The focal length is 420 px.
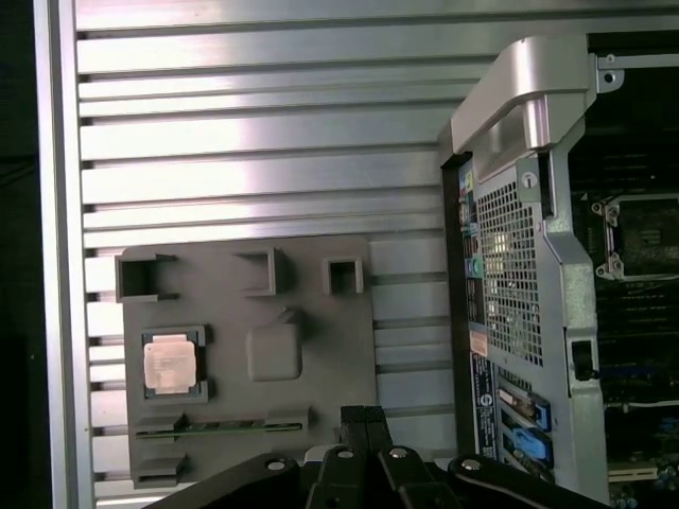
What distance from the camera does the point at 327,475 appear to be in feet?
0.32

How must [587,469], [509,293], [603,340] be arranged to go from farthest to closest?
[603,340] > [509,293] > [587,469]

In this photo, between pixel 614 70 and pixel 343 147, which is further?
pixel 343 147

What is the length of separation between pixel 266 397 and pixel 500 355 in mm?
198

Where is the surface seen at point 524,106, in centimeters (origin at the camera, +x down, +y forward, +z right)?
(-8.2, 22.6, 10.1)

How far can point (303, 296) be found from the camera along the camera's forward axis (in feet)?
1.22

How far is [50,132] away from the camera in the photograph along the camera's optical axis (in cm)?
37.7

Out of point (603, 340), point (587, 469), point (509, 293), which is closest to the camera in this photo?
point (587, 469)

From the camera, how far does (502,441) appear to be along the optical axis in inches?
13.86

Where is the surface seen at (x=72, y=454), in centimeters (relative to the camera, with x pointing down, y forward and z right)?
(17.5, 37.3, -23.7)

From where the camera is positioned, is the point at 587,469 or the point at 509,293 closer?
the point at 587,469

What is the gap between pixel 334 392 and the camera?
1.213 ft

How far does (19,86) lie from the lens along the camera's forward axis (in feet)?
4.06

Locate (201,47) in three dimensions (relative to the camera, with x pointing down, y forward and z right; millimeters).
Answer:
(-194, 383, -125)

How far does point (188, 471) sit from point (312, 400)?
12.4 cm

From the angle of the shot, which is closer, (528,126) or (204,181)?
(528,126)

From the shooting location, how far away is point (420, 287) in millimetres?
380

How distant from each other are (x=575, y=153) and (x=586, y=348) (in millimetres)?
221

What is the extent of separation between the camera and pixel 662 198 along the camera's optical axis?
0.36 metres

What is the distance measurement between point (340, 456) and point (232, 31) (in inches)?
15.42

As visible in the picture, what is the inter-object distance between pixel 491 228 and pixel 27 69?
4.925 feet

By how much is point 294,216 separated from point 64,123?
22.7 centimetres

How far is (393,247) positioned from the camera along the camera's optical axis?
0.38 meters
